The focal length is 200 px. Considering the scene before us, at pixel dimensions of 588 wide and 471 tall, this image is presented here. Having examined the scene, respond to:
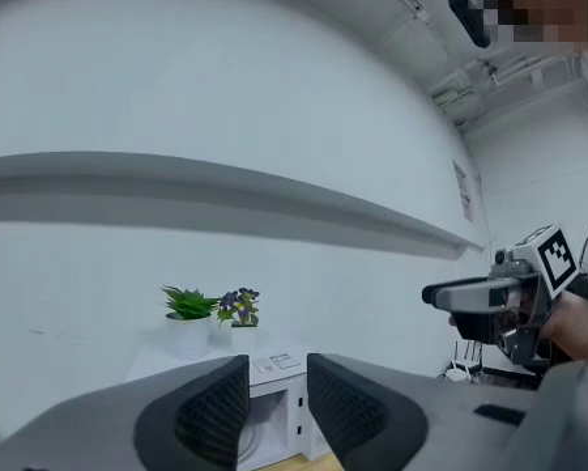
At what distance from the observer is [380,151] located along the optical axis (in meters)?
0.901

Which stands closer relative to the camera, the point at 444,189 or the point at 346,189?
the point at 346,189

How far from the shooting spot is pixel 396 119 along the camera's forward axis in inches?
42.94

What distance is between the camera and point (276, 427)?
0.348m

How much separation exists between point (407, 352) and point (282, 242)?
1.076m

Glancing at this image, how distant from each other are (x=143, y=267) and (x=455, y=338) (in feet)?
8.006

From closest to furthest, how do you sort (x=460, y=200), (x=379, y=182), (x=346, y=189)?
(x=346, y=189) < (x=379, y=182) < (x=460, y=200)

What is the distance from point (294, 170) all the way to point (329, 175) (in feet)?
0.470

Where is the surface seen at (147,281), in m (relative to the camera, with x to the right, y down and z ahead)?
(-0.433, 0.128, 0.481)

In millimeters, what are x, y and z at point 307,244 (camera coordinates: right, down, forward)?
(55, 33, 782)

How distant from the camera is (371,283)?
3.054 feet

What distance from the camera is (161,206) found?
0.542 meters

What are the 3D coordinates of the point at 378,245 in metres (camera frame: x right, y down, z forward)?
(0.444, 0.045, 1.001)

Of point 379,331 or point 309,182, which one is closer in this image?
point 309,182

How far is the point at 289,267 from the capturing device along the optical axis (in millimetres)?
723

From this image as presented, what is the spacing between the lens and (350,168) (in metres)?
0.755

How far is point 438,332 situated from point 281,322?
1.425 meters

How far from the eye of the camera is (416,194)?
1.006m

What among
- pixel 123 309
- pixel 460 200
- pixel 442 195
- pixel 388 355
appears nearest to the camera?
pixel 123 309

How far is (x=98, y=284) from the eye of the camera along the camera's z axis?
0.406 m

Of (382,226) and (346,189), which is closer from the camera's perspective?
(346,189)

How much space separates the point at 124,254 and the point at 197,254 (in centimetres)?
22.5

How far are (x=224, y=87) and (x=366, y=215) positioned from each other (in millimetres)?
791
